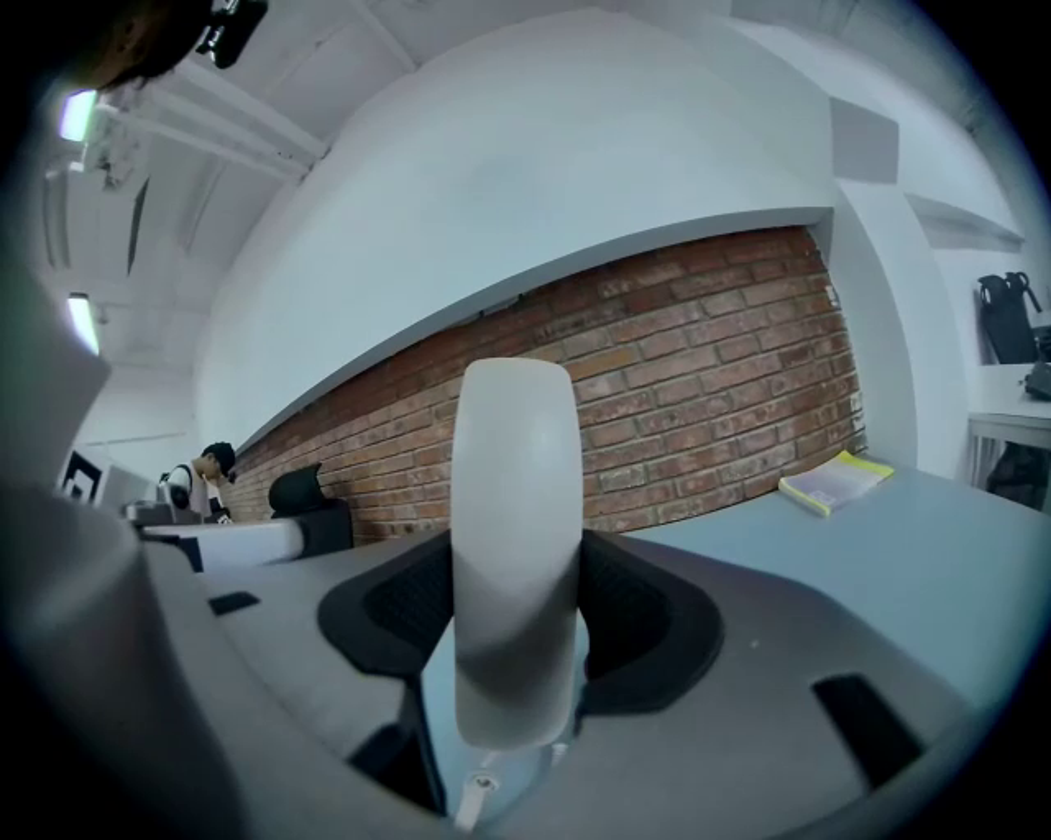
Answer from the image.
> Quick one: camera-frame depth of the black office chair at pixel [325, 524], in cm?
72.6 cm
